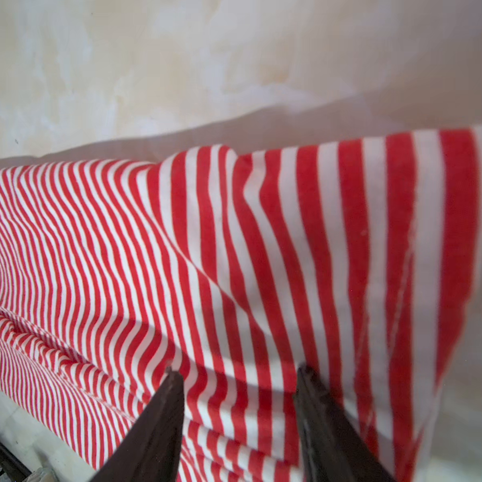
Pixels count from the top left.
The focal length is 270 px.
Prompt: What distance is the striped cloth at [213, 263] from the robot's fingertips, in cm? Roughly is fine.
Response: 4 cm

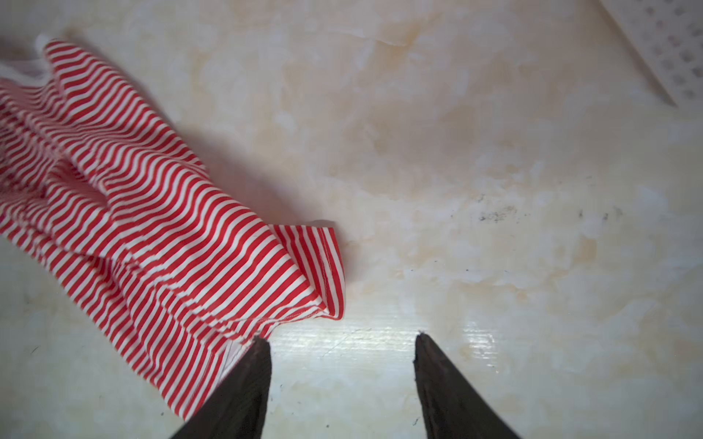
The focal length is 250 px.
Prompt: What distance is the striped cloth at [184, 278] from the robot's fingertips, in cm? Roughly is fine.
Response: 18 cm

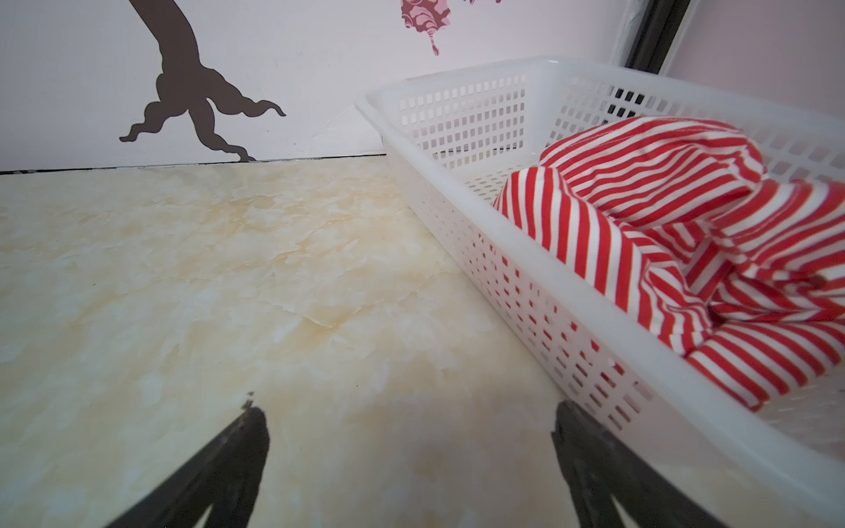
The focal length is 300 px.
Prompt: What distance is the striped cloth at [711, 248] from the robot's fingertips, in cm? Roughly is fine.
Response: 19 cm

